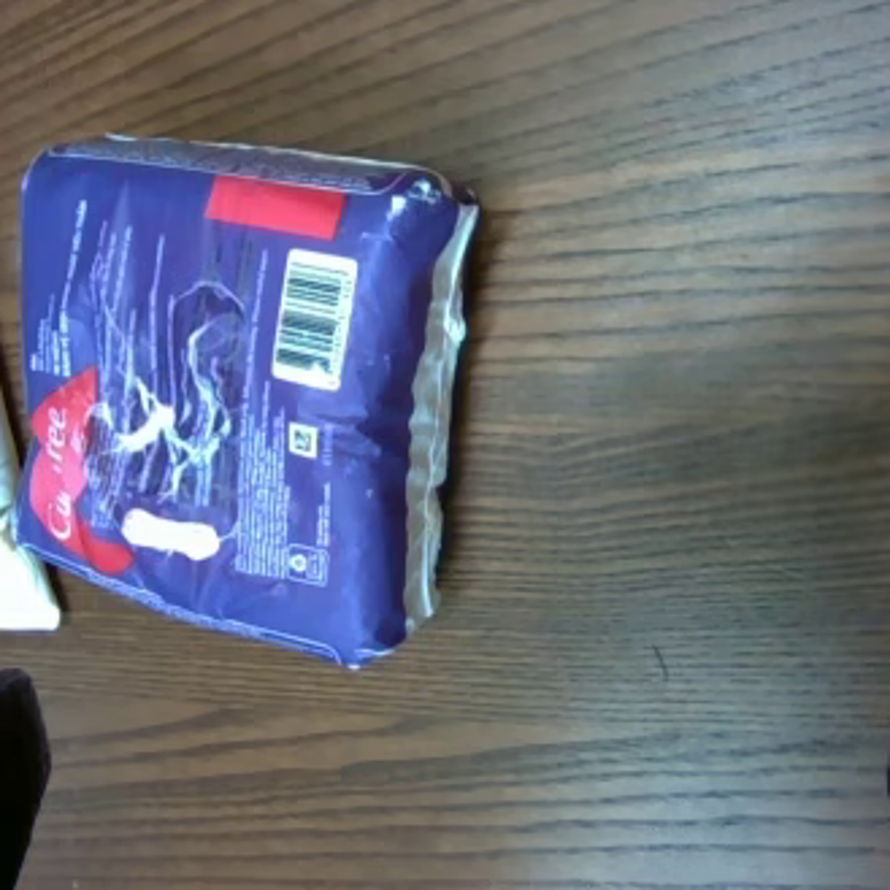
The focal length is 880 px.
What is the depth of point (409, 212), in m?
0.215
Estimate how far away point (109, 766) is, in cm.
34.5
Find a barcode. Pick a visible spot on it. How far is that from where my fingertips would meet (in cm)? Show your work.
Where the fingertips would meet: at (461, 721), depth ≈ 9.5 cm
Barcode: at (317, 298), depth ≈ 21.8 cm
Ahead = object depth - fingertip depth = 21.8 - 9.5 = 12.3 cm
Right of the fingertips ≈ -3.6 cm
Down from the fingertips ≈ -6.0 cm
Total distance = √(ahead² + right² + down²) = √(12.3² + (-3.6)² + (-6.0)²) = 14.2 cm
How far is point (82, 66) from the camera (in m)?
0.302
